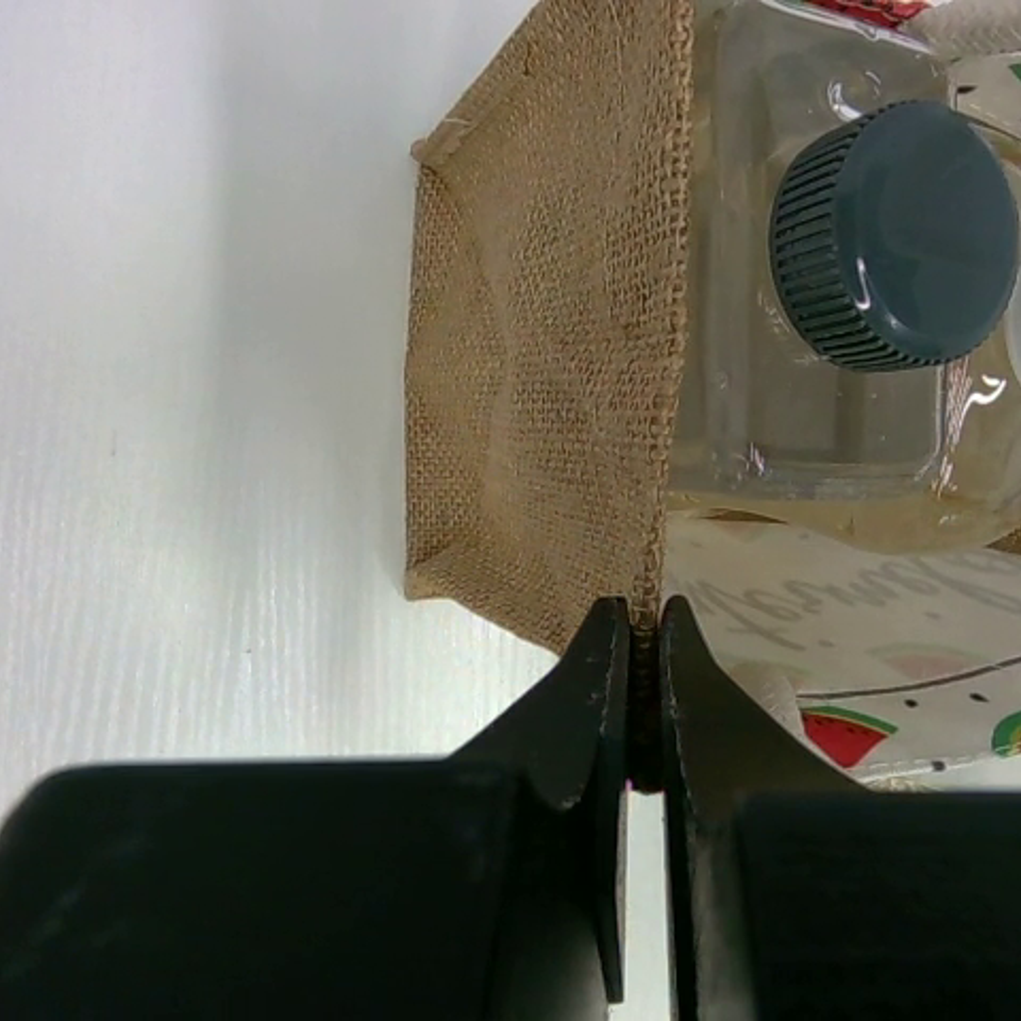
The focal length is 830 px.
How wide must the gripper open to fit around the round dark cap at column 892, row 239? Spell it out. Answer: thirty-six millimetres
How far is the round dark cap at column 892, row 239 from me, looking through this camera? Spell it out. Answer: one hundred nine millimetres
